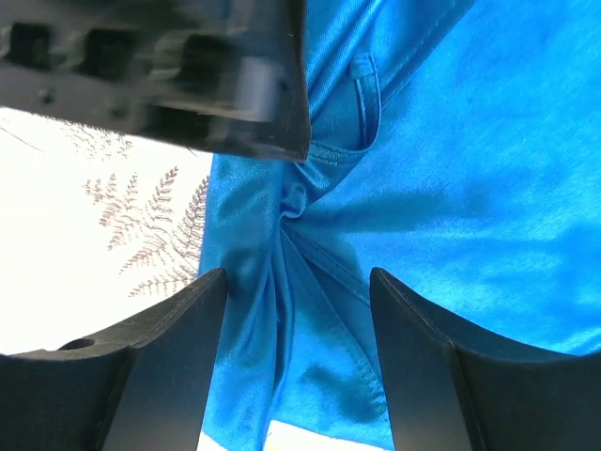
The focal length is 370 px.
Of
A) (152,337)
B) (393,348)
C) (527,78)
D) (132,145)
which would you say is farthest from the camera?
(132,145)

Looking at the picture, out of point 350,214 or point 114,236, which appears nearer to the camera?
point 350,214

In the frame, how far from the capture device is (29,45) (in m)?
0.067

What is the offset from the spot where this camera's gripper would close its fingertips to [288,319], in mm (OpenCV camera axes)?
(-4, 23, 24)

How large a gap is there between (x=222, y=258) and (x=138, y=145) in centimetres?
6.7

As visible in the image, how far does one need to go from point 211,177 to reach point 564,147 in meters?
0.144

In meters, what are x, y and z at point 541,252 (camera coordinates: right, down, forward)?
(0.102, 0.010, 0.155)

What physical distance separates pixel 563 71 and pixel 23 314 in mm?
289

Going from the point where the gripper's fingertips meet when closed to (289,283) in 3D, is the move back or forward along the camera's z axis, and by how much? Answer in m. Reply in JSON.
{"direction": "forward", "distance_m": 0.023}

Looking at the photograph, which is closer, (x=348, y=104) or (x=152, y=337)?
(x=152, y=337)

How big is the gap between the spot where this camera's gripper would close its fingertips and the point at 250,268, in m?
0.024

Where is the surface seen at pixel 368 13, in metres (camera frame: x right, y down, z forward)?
(0.026, -0.083, 0.141)

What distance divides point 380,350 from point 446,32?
122mm

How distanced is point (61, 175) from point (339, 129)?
0.459 ft

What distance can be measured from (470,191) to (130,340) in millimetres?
136

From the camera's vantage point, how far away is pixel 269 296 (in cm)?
16.7

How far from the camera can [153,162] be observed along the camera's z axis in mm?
173

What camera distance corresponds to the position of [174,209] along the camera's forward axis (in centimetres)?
17.7

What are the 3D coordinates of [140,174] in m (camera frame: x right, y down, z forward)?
(-0.077, -0.027, 0.176)

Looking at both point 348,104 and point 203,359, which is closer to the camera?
point 203,359

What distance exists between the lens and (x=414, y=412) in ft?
0.301

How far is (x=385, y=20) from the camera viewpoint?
0.143 meters

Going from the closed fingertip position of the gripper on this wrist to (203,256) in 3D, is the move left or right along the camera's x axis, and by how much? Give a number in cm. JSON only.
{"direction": "left", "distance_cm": 4.3}

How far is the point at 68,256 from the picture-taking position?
0.637 feet

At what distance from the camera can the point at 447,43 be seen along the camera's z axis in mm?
142

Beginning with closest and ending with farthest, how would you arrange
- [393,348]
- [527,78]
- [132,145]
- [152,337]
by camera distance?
[152,337] → [393,348] → [527,78] → [132,145]

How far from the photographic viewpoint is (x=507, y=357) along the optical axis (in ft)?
0.212
